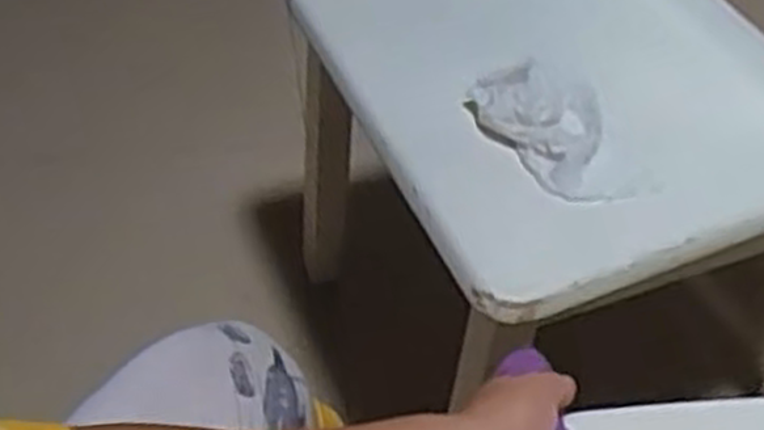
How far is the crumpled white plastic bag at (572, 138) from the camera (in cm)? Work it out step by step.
Endpoints: (495, 70), (632, 196)
True size ≈ 15.2 cm
Apparent size = √((632 - 495)² + (196 - 70)²) = 186 px
Focal length ≈ 1040 px
Distance from the camera = focal length · true size / apparent size = 1040 · 15.2 / 186 = 85.0 cm
